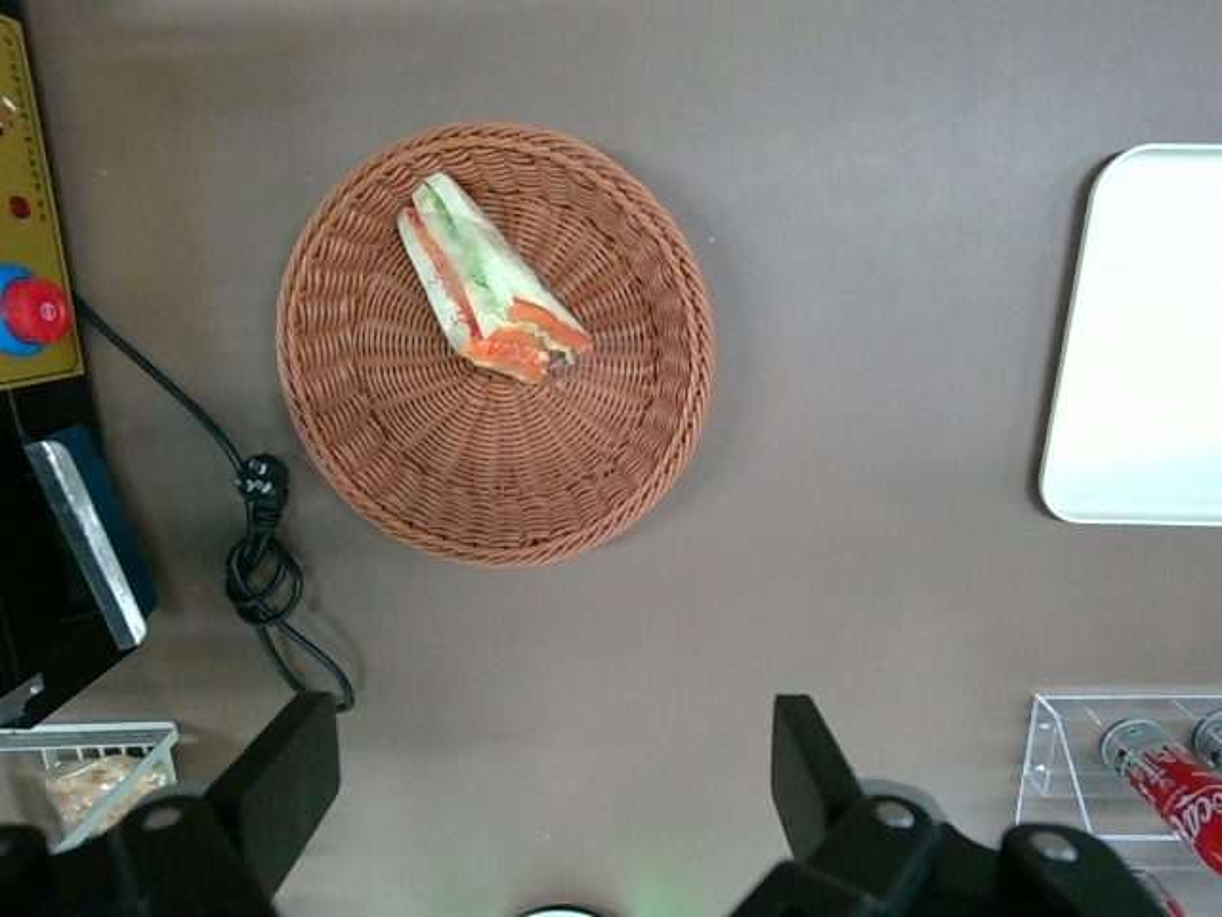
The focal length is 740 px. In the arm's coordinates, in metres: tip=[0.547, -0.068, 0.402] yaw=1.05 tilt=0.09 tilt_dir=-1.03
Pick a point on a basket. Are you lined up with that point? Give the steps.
Basket: pixel (459, 449)
Where the gripper would land: (618, 411)
Error right in the picture ≈ -0.120 m
Error up in the picture ≈ -0.028 m
Picture right, in the arm's axes = (cos(yaw), sin(yaw)) = (cos(1.05), sin(1.05)) = (0.498, 0.867)
Picture up, in the arm's axes = (-sin(yaw), cos(yaw)) = (-0.867, 0.498)
Move = error right · picture right + error up · picture up = -0.120 · (0.498, 0.867) + (-0.028) · (-0.867, 0.498) = (-0.035, -0.118) m
New position = tip + move = (0.547, -0.068) + (-0.035, -0.118) = (0.512, -0.186) m
Length of the move = √((-0.035)² + (-0.118)²) = 0.123 m
Lined up (within 0.02 m)? 0.123 ≥ 0.02, so no
